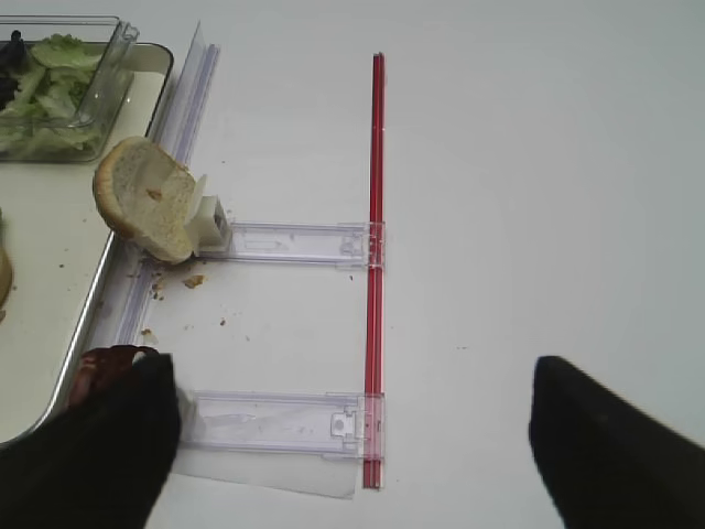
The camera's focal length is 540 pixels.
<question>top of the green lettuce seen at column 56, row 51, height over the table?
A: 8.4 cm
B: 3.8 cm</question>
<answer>B</answer>
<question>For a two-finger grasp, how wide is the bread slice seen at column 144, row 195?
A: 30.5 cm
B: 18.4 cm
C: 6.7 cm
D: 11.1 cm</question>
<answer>C</answer>
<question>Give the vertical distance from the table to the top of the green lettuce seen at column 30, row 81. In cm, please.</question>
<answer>2.5 cm.</answer>
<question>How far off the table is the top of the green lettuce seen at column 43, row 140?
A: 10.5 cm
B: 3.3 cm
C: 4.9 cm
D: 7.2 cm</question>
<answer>B</answer>
